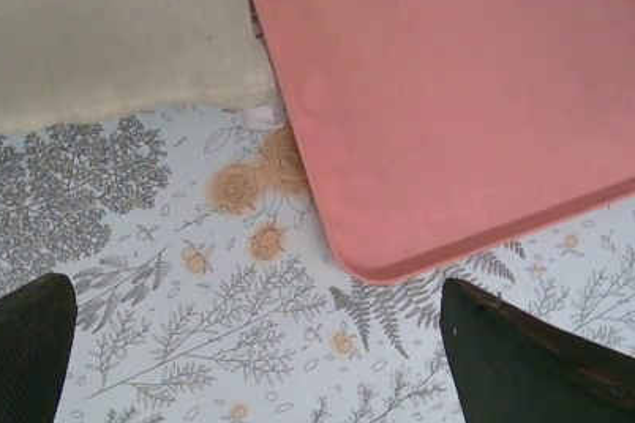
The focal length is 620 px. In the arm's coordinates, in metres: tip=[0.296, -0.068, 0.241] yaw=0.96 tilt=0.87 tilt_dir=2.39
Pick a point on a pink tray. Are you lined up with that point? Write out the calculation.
Pink tray: at (488, 92)
Where the gripper would land if lowered vertically: (200, 239)
Offset right in the picture ≈ 0.187 m
Offset up in the picture ≈ 0.094 m
Picture right, in the arm's axes = (cos(yaw), sin(yaw)) = (cos(0.96), sin(0.96)) = (0.574, 0.819)
Picture up, in the arm's axes = (-sin(yaw), cos(yaw)) = (-0.819, 0.574)
Move = offset right * picture right + offset up * picture up = 0.187 * (0.574, 0.819) + 0.094 * (-0.819, 0.574) = (0.030, 0.207) m
New position = tip + move = (0.296, -0.068) + (0.030, 0.207) = (0.326, 0.139) m
Distance to move = sqrt(0.030^2 + 0.207^2) = 0.209 m
Lined up (within 0.02 m)? 0.209 >= 0.02, so no
